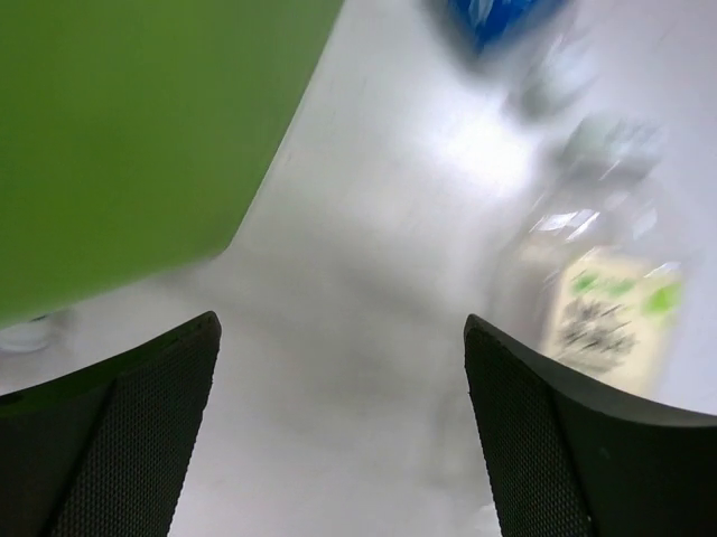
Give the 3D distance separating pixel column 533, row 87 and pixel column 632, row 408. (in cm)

~25.2 centimeters.

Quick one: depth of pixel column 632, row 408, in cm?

~7.2 centimeters.

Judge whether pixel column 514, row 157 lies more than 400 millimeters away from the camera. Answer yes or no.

No.

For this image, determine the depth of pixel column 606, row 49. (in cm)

~26.5 centimeters.

